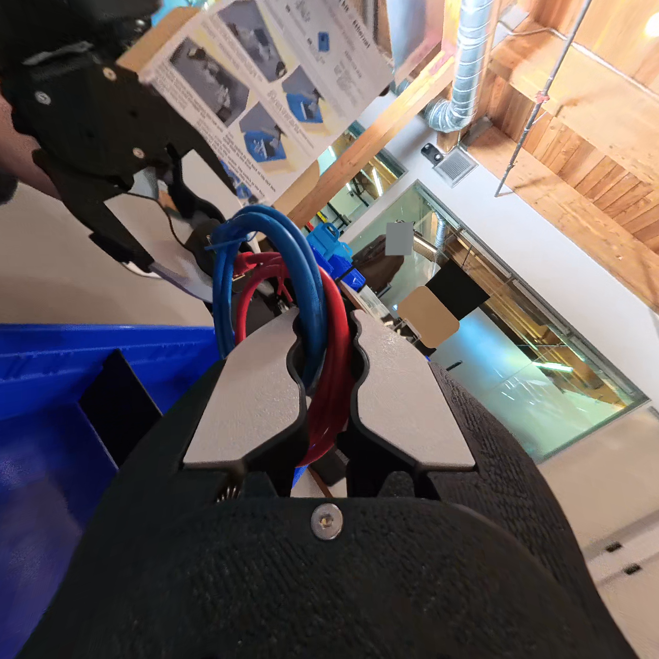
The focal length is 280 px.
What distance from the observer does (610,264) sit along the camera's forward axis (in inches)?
120.38

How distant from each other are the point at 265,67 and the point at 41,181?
51.4cm

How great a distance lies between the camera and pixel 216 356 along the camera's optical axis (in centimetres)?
39.9

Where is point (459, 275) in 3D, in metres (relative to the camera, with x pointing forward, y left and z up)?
(1.471, -0.689, 0.288)

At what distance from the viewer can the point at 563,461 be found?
10.559 feet

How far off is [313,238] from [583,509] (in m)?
4.187

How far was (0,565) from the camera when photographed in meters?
0.177

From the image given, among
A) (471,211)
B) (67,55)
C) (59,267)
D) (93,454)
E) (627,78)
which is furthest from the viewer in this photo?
(471,211)

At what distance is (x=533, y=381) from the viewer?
11.041ft

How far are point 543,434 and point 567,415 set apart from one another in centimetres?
34.1

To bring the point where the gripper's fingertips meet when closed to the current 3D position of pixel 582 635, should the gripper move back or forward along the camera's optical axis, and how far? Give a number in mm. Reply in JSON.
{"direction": "back", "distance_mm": 106}

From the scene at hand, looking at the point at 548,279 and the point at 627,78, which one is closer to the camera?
the point at 627,78

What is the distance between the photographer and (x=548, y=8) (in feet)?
7.205

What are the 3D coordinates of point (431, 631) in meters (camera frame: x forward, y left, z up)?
(0.038, -0.014, -0.042)

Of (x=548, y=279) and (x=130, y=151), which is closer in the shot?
(x=130, y=151)

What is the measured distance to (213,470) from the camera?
0.204ft

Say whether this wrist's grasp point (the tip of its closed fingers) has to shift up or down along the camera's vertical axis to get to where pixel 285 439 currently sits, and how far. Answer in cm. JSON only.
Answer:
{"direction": "down", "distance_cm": 3.6}

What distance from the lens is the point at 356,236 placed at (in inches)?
161.44

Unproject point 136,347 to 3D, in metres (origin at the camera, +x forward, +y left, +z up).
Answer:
(0.276, 0.193, -0.018)

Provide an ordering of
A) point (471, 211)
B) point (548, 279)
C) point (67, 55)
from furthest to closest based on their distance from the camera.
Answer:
point (471, 211), point (548, 279), point (67, 55)

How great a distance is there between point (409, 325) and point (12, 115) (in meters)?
1.681

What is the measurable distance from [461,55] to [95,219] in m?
3.040

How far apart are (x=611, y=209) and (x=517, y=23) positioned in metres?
2.053

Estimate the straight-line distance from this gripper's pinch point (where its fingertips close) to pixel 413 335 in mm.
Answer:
1868

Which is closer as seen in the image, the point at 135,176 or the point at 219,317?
the point at 219,317

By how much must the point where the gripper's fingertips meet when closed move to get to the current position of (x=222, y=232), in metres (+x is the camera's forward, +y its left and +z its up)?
(0.013, 0.061, 0.047)

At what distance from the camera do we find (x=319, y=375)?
123 mm
